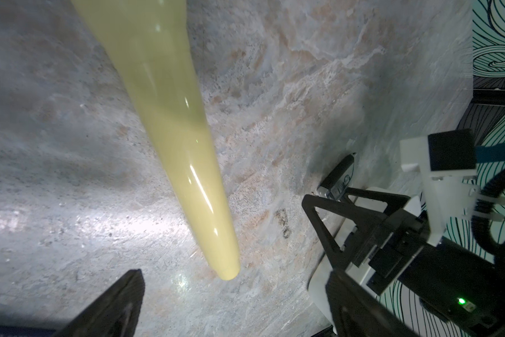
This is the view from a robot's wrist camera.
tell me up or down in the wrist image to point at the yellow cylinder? Shift up.
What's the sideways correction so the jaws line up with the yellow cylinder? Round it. Just about 0.04 m left.
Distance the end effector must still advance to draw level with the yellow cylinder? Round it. 0.03 m.
